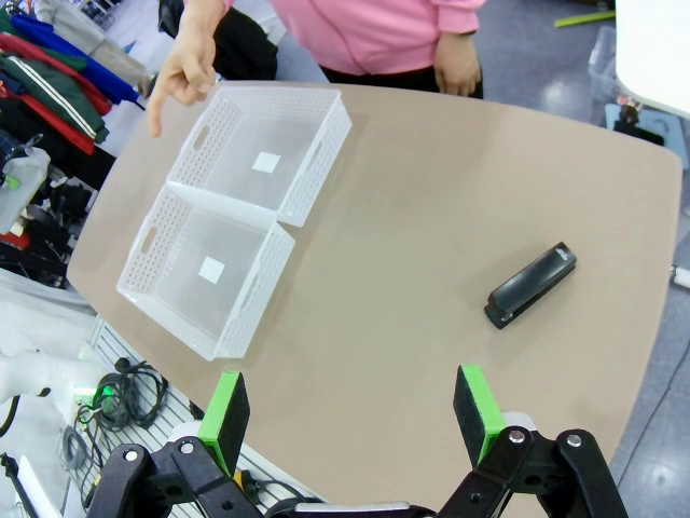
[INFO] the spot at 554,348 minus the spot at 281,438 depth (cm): -10.1
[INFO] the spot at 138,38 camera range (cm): 332.0
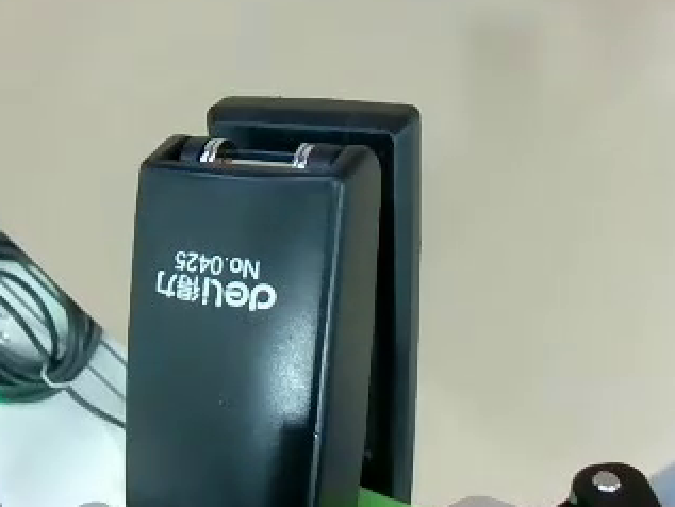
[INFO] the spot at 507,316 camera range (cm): 42.2
